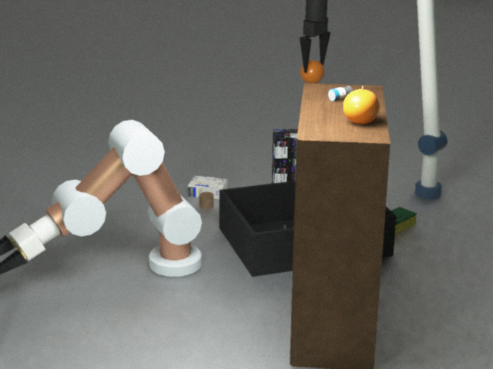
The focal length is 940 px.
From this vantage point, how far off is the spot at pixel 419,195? 2.88 meters.
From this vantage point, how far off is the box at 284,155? 2.83 meters.
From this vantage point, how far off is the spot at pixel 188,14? 5.12 meters.
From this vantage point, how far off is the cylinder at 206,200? 2.78 meters.
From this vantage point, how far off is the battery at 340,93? 2.05 meters.
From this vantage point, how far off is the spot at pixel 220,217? 2.65 meters.
